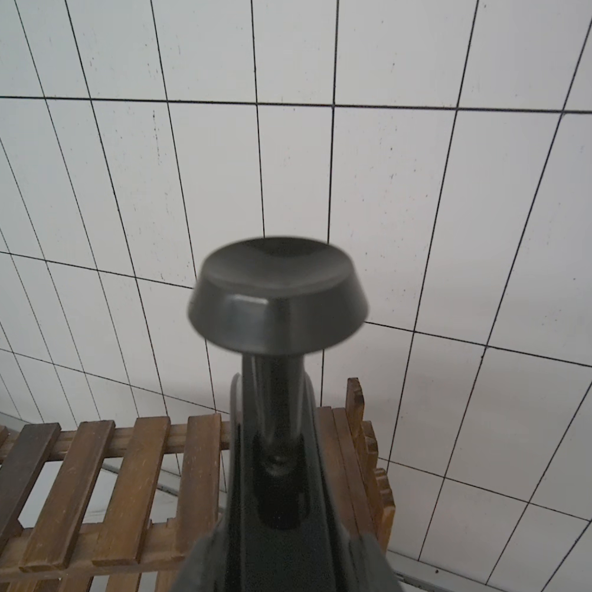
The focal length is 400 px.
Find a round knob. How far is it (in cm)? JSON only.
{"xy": [276, 296], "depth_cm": 7.2}
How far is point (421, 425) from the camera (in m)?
0.388
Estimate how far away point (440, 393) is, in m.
0.361
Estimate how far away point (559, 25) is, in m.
0.211
